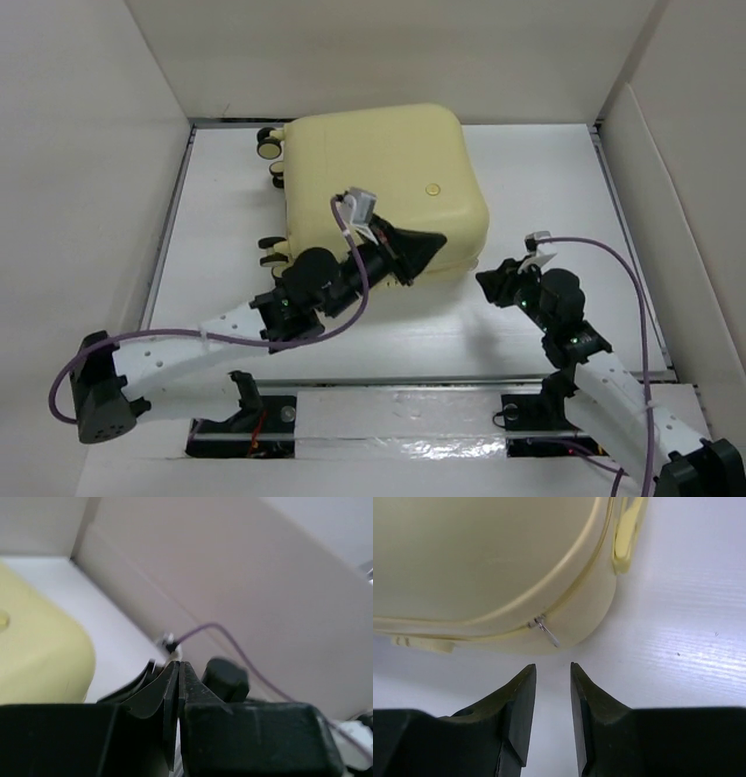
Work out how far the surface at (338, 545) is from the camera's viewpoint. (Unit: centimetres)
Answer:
The camera is separated from the surface at (338, 545) by 57 cm.
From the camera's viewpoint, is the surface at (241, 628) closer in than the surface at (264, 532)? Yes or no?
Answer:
No.
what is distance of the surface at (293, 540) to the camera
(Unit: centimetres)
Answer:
The z-distance from the camera to the surface at (293, 540) is 55 cm.
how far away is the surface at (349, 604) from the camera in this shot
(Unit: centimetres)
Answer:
The surface at (349, 604) is at a depth of 54 cm.
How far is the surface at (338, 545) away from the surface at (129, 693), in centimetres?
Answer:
Taking depth into account, the surface at (338, 545) and the surface at (129, 693) are 62 cm apart.
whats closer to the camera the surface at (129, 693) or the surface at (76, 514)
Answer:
Of the two, the surface at (129, 693) and the surface at (76, 514), the one nearest the camera is the surface at (129, 693).
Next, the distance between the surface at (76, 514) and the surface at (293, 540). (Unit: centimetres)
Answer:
The direct distance between the surface at (76, 514) and the surface at (293, 540) works out to 66 cm.
